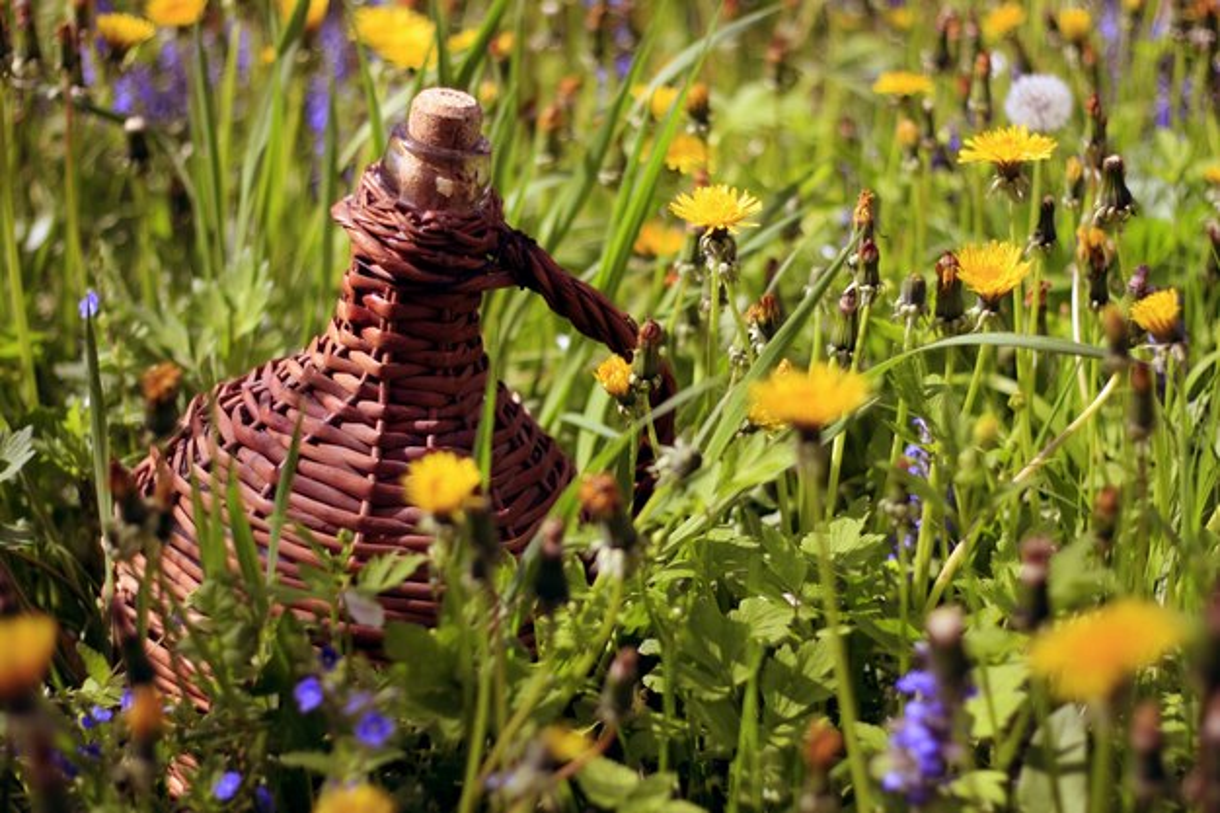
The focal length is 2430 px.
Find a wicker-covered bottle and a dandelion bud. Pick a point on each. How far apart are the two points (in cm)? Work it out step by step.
Wicker-covered bottle: pixel (382, 377), depth ≈ 90.8 cm
Dandelion bud: pixel (1148, 755), depth ≈ 68.6 cm
Difference across the image ≈ 26.1 cm
Depth difference = 90.8 − 68.6 = 22.2 cm
Total distance = √(difference across the image² + depth difference²) = √(26.1² + 22.2²) = 34.3 cm
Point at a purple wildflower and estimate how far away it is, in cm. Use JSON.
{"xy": [920, 739], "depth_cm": 75.7}
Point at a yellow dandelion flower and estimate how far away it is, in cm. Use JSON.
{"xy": [1104, 648], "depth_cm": 65.5}
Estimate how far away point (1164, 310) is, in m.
0.88
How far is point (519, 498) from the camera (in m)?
0.94
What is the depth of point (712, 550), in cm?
96.8
